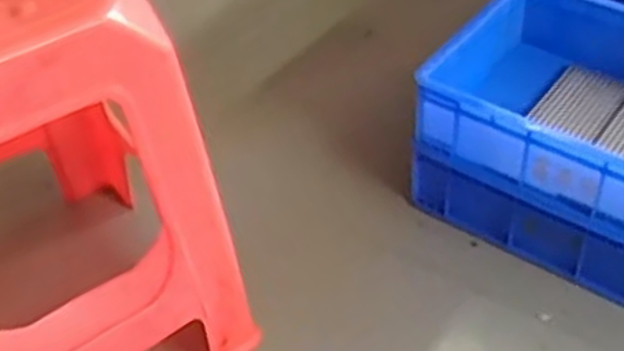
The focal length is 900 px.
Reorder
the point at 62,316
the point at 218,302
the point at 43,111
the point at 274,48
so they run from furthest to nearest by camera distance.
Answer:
the point at 274,48, the point at 218,302, the point at 62,316, the point at 43,111

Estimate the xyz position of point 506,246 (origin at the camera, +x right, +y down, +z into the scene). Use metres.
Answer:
(0.242, 0.088, 1.103)

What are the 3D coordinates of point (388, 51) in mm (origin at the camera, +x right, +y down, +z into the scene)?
(116, -187, 1345)

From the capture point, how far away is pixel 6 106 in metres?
0.69

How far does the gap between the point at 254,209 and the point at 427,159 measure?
25.2cm

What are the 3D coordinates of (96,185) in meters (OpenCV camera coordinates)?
(-0.273, 0.013, 1.161)

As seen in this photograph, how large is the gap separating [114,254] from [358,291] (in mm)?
338

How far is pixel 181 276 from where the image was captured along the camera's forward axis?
2.921 feet

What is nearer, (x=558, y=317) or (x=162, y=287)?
(x=162, y=287)

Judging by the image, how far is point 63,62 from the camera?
0.70 m

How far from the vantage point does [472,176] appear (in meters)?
1.06

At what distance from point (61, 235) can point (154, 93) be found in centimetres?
54.0

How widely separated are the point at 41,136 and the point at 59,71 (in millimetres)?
443

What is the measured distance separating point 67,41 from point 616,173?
571 mm

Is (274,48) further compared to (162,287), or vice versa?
(274,48)

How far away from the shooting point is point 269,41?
1.41 m

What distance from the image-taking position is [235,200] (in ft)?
4.01

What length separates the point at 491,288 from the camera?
105.2 cm

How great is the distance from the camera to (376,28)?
1352mm

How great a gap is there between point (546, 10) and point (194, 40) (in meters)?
0.60

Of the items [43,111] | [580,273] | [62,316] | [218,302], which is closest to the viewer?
[43,111]

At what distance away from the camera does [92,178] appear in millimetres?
1155

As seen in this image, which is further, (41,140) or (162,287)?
(41,140)
